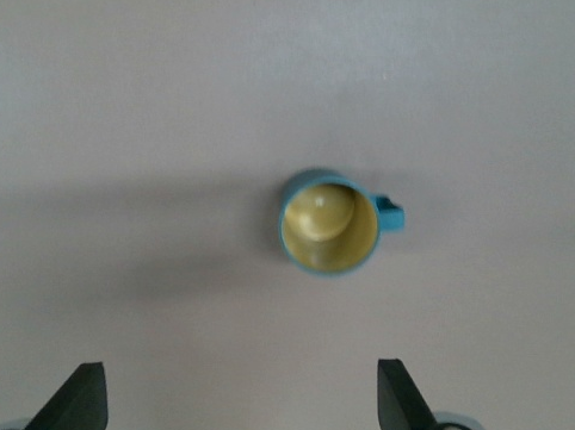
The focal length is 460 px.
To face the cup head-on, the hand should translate 2.9 inches right and 0.1 inches up.
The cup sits 18.0 inches from the camera.
